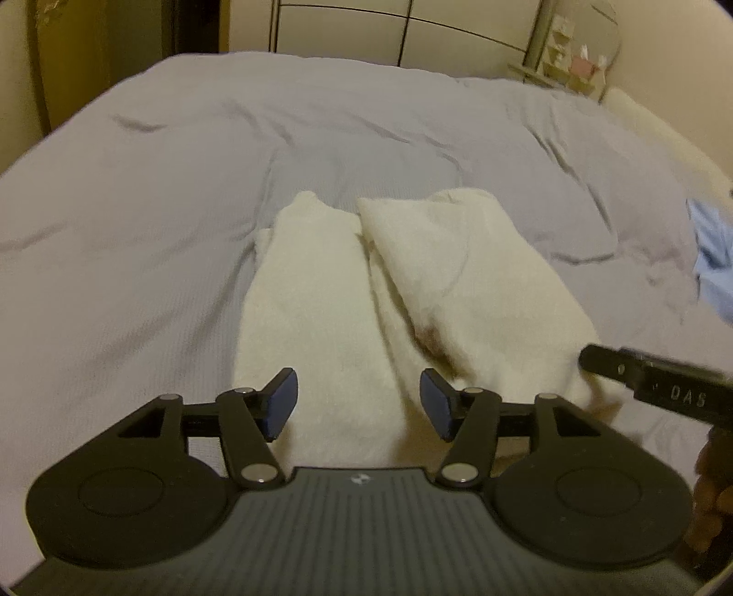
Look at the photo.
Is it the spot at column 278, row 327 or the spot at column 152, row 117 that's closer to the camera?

The spot at column 278, row 327

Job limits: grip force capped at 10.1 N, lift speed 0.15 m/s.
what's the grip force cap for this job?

The grip force is capped at 10.1 N.

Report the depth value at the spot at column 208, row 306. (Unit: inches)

Approx. 10.4 inches

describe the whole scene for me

A cream fleecy piece of fabric lies loosely folded on a wide surface covered in grey cloth. A black two-jaw gripper fills the bottom of the frame, and some fingers and a dark rod-like part show at the right edge. Pale panels and a few small items are in the background.

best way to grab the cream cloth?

Pinch a raised fold gently, then lift slowly.

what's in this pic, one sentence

A black gripper is positioned in front of a crumpled cream fleecy cloth on a grey-covered surface.

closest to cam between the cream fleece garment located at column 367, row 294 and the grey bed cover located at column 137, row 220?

The cream fleece garment

